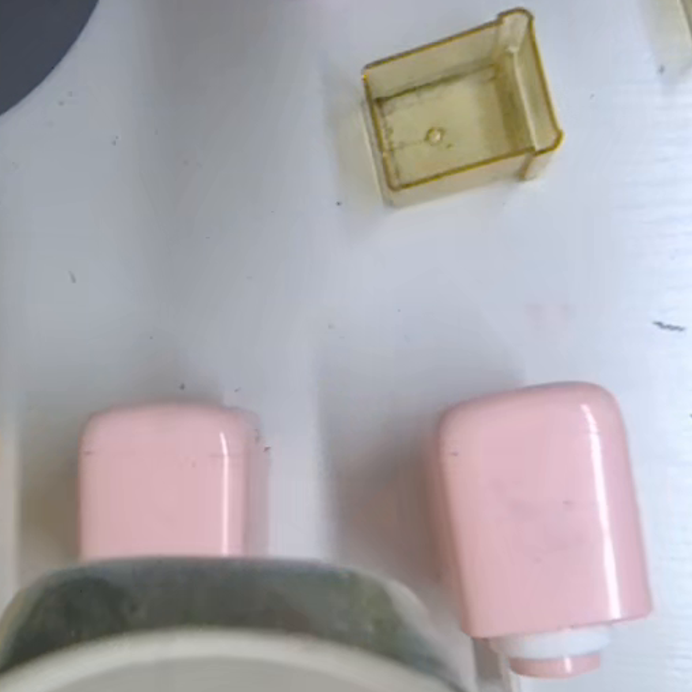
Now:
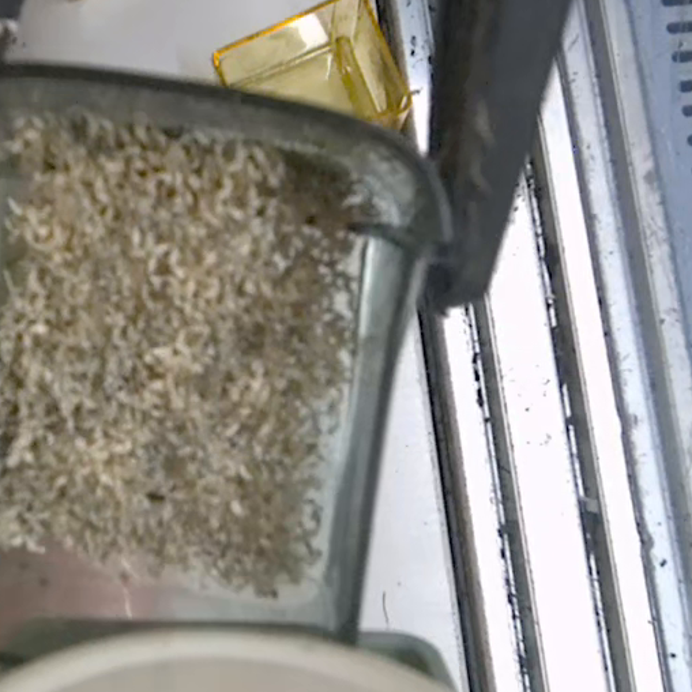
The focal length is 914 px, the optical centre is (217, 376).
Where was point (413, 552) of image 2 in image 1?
out of view
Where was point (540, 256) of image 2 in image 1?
out of view
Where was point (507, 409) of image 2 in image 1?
out of view
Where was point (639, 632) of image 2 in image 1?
out of view
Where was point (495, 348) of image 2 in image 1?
out of view
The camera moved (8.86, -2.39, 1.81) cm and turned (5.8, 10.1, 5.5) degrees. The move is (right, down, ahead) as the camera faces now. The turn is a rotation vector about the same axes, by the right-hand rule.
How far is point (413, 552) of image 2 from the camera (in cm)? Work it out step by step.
Same point in image 1: out of view, so can't triangulate
Depth ~ 32.4 cm
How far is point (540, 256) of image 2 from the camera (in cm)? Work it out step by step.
Same point in image 1: out of view, so can't triangulate
Depth ~ 33.9 cm
